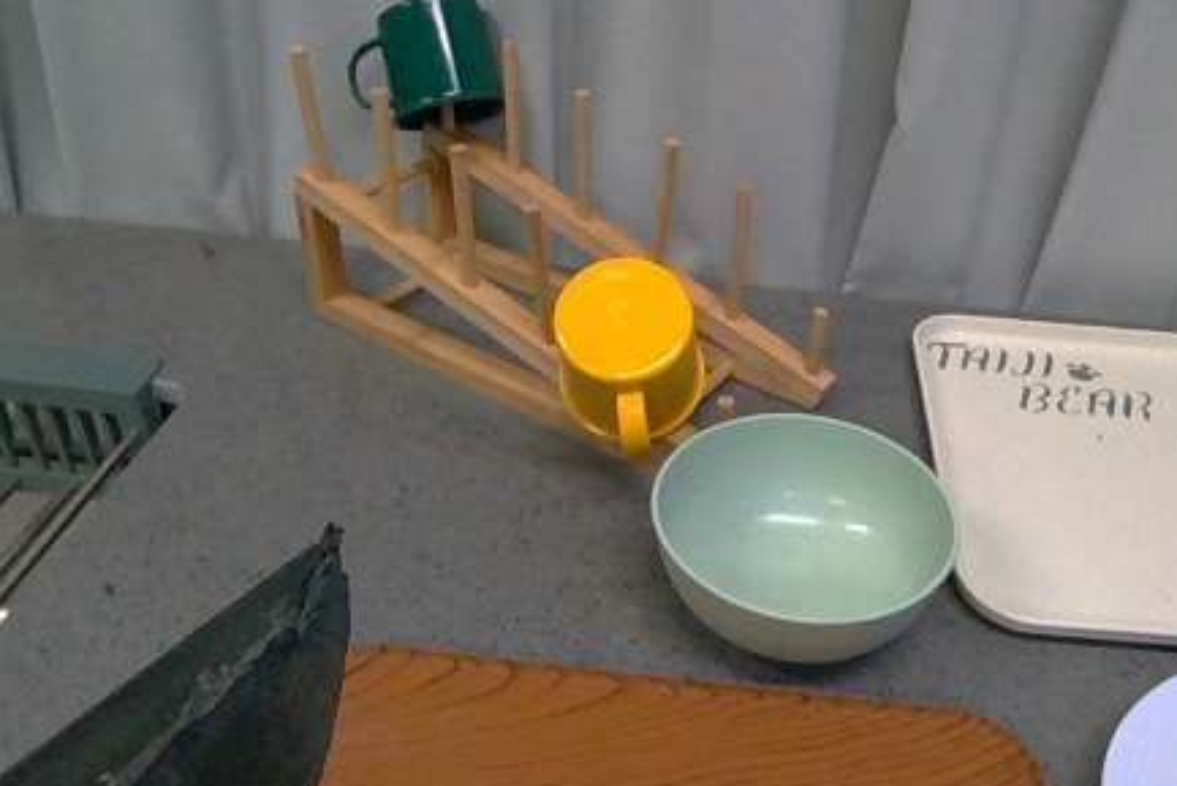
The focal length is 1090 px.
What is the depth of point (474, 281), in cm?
61.8
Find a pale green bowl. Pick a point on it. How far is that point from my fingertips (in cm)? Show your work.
Where the fingertips would meet: at (802, 583), depth ~ 10.2 cm
Pale green bowl: at (805, 531), depth ~ 53.7 cm
Ahead = object depth - fingertip depth = 53.7 - 10.2 = 43.5 cm
Right of the fingertips ~ 4.6 cm
Down from the fingertips ~ 5.3 cm
Distance = sqrt(ahead**2 + right**2 + down**2) = sqrt(43.5**2 + 4.6**2 + 5.3**2) = 44.1 cm
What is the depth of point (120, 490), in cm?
56.3
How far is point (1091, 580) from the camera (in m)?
0.538
